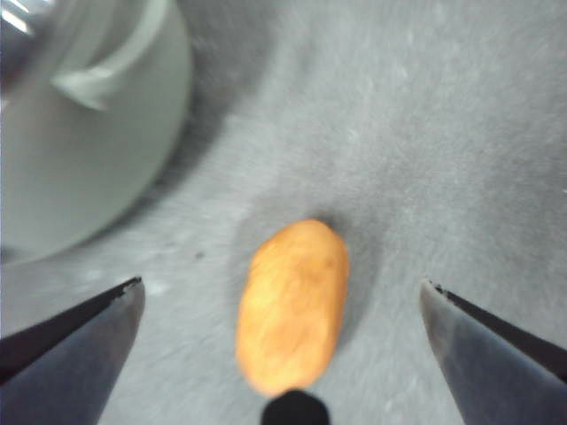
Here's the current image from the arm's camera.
Wrist image vertical direction from the gripper axis for the orange-brown potato = down
forward gap from the gripper tips along the approach axis to the orange-brown potato (inches) = 1.9
